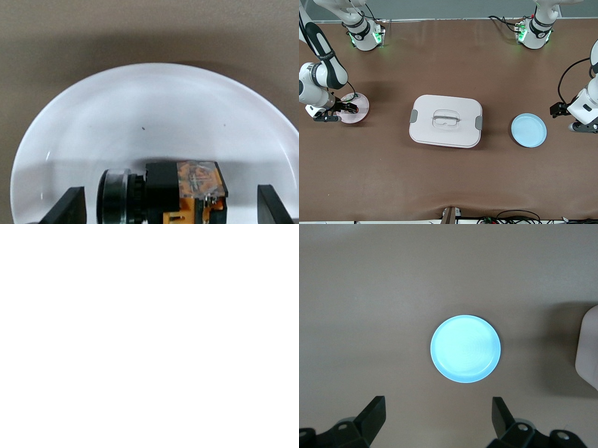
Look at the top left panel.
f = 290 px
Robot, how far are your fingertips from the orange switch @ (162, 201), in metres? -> 0.014
